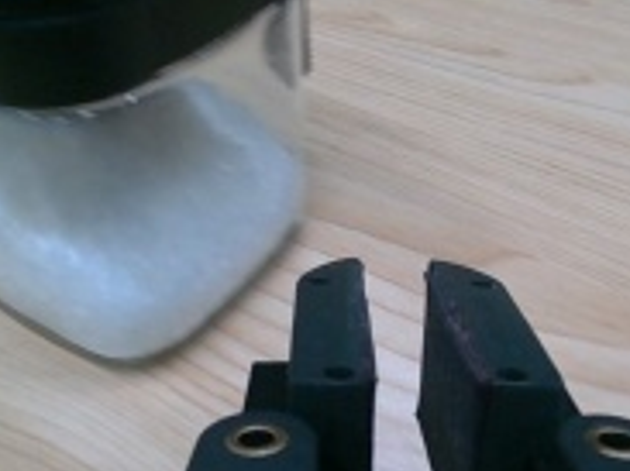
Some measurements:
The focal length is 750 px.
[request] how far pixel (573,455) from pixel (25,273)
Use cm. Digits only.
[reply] 12.2
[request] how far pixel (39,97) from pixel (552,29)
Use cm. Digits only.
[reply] 21.7
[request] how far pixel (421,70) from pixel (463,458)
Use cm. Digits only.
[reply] 20.3
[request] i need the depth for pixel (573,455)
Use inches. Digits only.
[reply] 2.6
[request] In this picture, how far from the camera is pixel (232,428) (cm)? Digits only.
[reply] 6.9
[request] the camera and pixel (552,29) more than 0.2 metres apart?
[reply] Yes
